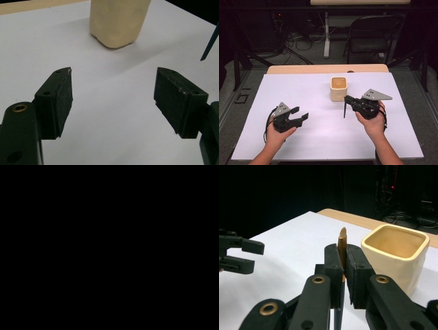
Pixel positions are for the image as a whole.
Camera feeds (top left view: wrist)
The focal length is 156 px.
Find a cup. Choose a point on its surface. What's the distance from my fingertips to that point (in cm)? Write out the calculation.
Where the fingertips would meet: at (117, 89), depth ≈ 11.4 cm
Cup: at (118, 17), depth ≈ 24.8 cm
Ahead = object depth - fingertip depth = 24.8 - 11.4 = 13.4 cm
Right of the fingertips ≈ 1.4 cm
Down from the fingertips ≈ -10.6 cm
Distance = √(ahead² + right² + down²) = √(13.4² + 1.4² + (-10.6)²) = 17.1 cm
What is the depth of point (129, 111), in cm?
21.2
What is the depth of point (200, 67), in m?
0.309
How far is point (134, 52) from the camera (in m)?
0.307
